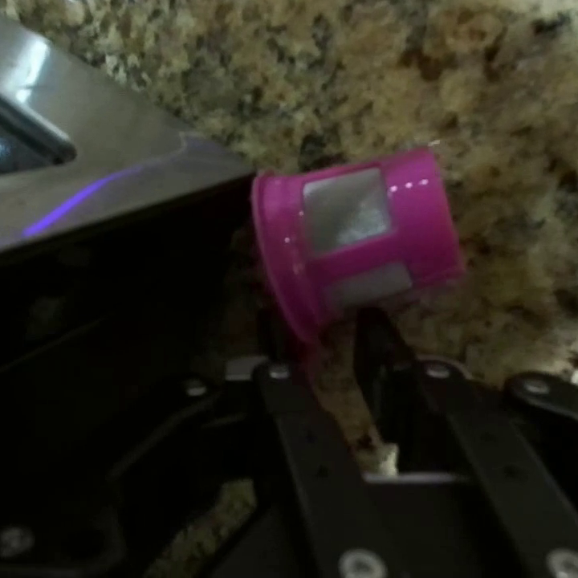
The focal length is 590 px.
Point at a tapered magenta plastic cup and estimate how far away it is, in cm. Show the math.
Location: (360, 247)
Opposite edges: (263, 265), (451, 216)
Span in the image = √((451 - 263)² + (265 - 216)²) = 194 px
True span ≈ 4.4 cm
Distance = focal length × true span / span in the image = 590 × 4.4 / 194 = 13.4 cm
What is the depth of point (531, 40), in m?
0.15
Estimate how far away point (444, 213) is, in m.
0.13
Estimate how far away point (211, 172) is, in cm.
14.9
